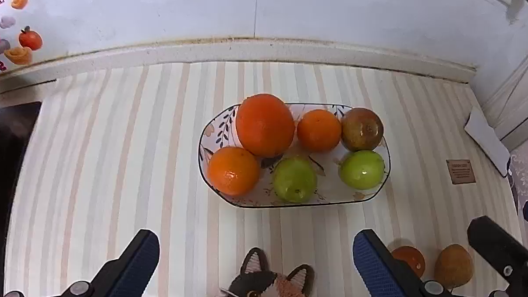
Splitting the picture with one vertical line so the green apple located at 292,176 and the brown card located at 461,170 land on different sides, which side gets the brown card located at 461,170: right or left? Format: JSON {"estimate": "right"}
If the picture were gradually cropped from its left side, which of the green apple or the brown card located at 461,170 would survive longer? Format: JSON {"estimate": "the brown card"}
